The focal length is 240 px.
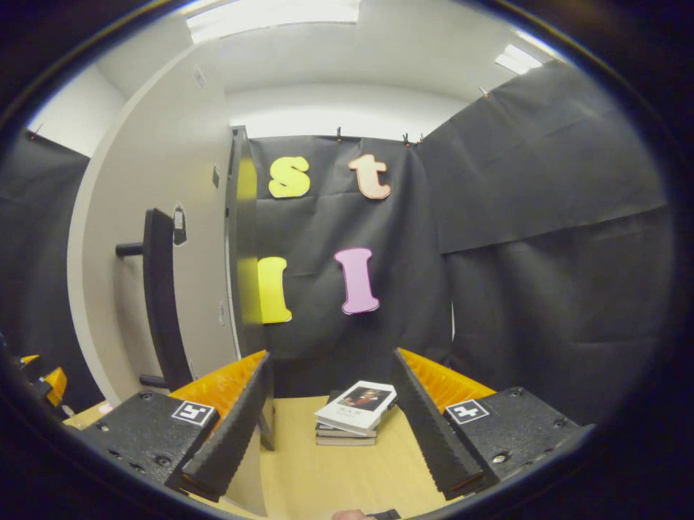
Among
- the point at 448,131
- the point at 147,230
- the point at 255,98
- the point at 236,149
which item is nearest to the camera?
the point at 147,230

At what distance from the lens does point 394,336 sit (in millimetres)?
982

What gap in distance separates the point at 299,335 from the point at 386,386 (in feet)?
1.381

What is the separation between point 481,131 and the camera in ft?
2.247

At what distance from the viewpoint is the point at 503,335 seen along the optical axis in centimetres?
70.9

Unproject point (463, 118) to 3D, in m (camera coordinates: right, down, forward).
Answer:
(0.536, -0.711, 0.749)

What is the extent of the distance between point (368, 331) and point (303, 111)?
4.764 feet

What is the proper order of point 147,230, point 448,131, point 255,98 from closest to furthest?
point 147,230 < point 448,131 < point 255,98

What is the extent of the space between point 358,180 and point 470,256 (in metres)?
0.643

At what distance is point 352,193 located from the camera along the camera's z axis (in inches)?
40.97

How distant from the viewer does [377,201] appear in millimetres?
1057

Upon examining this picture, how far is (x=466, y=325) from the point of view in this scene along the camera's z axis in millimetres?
910

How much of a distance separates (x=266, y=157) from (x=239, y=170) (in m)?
0.693

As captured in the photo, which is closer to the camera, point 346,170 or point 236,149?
point 236,149

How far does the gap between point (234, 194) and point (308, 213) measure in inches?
23.64

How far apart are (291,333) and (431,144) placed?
1.216m

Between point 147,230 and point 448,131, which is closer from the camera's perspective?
point 147,230

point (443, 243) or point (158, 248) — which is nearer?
point (158, 248)

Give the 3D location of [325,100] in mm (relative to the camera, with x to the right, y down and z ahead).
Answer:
(-104, -1130, 1107)

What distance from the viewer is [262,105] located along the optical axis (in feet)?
3.485

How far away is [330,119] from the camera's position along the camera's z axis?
1.142 m

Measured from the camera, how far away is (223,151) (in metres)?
0.369

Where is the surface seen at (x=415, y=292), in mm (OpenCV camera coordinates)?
(313, 167, 1012)
